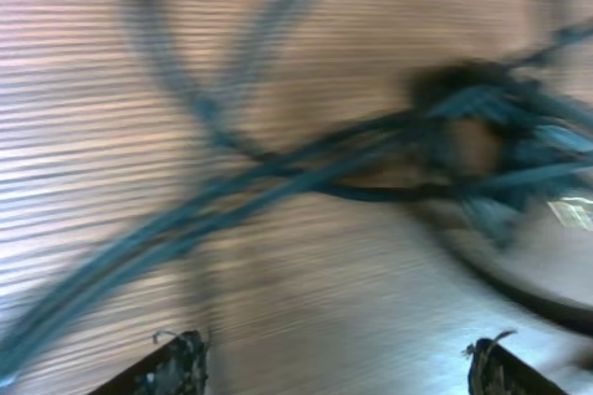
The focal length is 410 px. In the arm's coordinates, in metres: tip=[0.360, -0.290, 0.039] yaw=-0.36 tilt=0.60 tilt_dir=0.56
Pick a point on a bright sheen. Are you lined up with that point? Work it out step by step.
Bright sheen: at (20, 175)
Spot straight below the gripper: (285, 310)
Offset right in the picture ≈ -0.077 m
Offset up in the picture ≈ 0.043 m
Picture right, in the arm's axes = (cos(yaw), sin(yaw)) = (cos(-0.36), sin(-0.36)) = (0.936, -0.352)
Picture up, in the arm's axes = (-sin(yaw), cos(yaw)) = (0.352, 0.936)
Move = offset right · picture right + offset up · picture up = -0.077 · (0.936, -0.352) + 0.043 · (0.352, 0.936) = (-0.057, 0.067) m
New position = tip + move = (0.360, -0.290) + (-0.057, 0.067) = (0.303, -0.223) m
Distance to move = √((-0.057)² + 0.067²) = 0.088 m
Lined up (within 0.02 m)? 0.088 ≥ 0.02, so no
